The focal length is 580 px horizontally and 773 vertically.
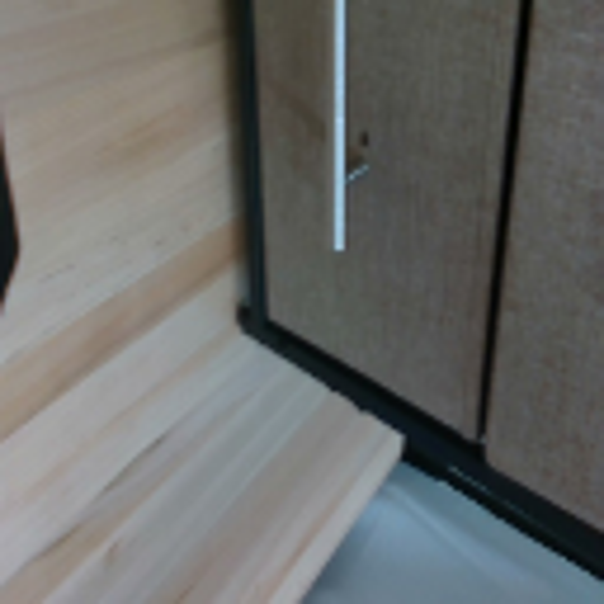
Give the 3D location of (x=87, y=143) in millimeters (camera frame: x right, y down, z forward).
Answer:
(-148, -80, 402)

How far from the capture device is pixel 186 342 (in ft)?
1.662

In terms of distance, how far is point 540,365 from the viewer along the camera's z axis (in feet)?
1.190

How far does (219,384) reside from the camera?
54.8 centimetres

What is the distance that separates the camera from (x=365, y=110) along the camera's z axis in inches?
15.83

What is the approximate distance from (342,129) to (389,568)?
591mm

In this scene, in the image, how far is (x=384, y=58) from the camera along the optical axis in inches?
15.08

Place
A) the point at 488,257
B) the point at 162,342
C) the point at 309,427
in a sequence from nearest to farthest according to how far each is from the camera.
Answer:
1. the point at 488,257
2. the point at 162,342
3. the point at 309,427

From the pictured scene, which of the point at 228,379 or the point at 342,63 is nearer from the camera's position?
the point at 342,63

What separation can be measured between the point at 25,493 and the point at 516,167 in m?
0.365

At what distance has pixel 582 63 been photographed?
1.001 ft

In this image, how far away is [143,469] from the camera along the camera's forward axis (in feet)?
1.626

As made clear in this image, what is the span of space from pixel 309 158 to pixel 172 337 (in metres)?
0.163

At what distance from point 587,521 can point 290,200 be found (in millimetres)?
270

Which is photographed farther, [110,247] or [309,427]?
[309,427]

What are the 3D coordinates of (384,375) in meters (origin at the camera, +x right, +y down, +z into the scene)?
(0.064, 0.044, 0.453)

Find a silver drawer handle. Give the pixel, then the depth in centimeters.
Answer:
[342, 125], 40.6 centimeters

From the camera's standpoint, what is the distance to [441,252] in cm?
39.1
